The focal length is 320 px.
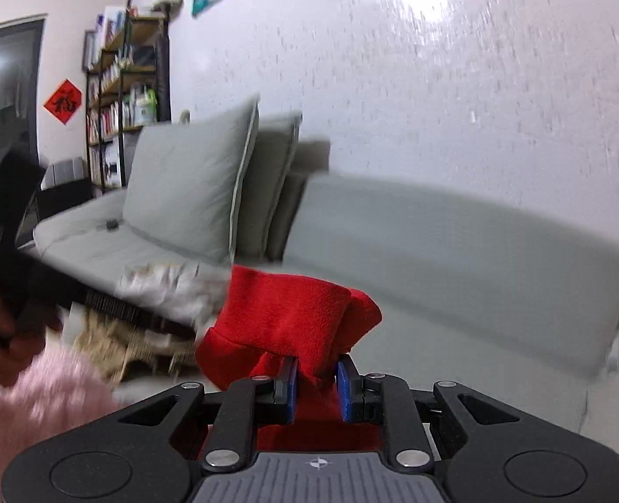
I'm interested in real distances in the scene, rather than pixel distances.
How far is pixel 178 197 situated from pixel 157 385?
679mm

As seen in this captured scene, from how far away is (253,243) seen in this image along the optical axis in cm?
96.0

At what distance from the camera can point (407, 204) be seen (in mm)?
730

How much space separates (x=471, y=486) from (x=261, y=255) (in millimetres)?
952

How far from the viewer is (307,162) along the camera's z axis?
105.0cm

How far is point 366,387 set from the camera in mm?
97

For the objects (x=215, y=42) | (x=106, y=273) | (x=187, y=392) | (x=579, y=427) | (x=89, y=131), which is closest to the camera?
(x=187, y=392)

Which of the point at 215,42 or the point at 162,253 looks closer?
the point at 162,253

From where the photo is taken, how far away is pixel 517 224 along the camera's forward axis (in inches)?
21.95

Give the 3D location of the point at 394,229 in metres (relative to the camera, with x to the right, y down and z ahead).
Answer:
(0.197, -0.053, 0.740)

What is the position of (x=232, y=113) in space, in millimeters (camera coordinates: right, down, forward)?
(-216, -389, 841)

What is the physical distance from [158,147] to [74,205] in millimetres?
1774

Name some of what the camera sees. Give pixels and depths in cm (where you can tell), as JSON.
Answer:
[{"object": "grey sofa", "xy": [446, 249], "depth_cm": 65.2}, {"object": "red garment", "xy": [285, 324]}]

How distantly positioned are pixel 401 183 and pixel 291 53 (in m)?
0.653

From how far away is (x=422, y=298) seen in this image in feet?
2.197

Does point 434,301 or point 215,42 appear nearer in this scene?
point 434,301

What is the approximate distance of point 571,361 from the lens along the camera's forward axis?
1.440ft

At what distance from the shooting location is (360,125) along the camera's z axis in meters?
0.899
